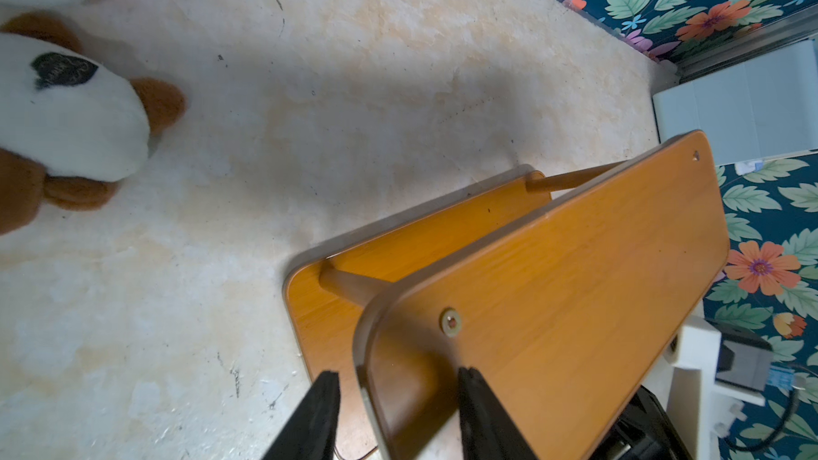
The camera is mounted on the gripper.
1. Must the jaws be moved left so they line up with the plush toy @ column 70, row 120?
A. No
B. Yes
B.
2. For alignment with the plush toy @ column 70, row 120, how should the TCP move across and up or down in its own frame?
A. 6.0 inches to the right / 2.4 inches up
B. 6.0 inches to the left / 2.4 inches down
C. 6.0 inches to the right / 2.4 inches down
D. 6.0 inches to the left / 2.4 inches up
D.
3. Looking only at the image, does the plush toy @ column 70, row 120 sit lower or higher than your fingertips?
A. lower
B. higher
B.
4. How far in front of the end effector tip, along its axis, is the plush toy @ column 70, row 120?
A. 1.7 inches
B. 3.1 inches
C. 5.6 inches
B.
